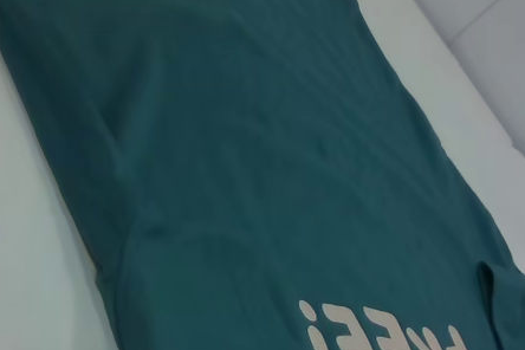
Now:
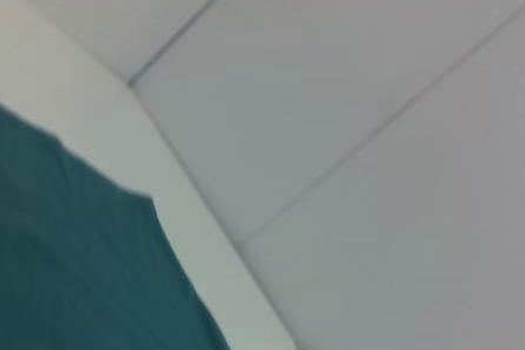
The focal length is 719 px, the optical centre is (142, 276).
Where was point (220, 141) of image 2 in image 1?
out of view
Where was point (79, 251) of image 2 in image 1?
[281, 39]
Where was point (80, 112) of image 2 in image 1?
out of view
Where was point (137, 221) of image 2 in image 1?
[339, 13]
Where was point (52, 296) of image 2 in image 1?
[258, 77]
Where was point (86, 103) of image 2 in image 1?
out of view
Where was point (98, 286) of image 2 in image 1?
[301, 71]
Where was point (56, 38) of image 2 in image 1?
out of view
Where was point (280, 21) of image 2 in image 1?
out of view
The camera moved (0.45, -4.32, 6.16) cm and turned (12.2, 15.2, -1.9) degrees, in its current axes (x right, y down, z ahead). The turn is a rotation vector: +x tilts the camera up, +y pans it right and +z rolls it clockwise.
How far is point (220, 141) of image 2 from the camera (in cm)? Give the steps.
Match in image 1: out of view, so can't triangulate
Depth ≈ 116.9 cm
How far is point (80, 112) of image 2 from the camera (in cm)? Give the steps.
Match in image 1: out of view, so can't triangulate
Depth ≈ 90.6 cm
